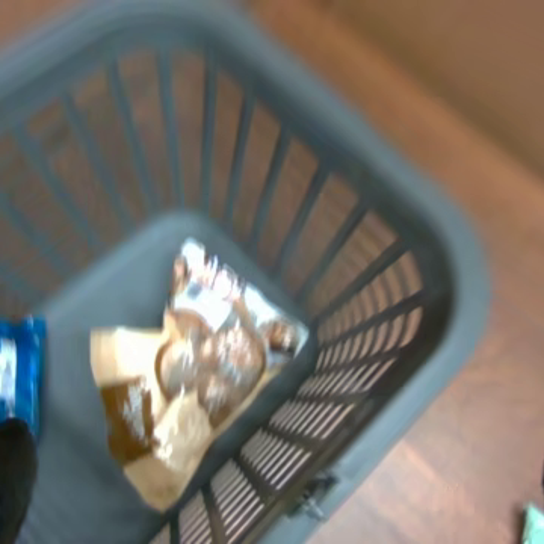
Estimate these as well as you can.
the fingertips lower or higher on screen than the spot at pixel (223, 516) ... higher
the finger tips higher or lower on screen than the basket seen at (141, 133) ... lower
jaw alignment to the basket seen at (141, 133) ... 10.9 centimetres left, then 0.3 centimetres up
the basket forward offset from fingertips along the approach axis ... 31.3 centimetres
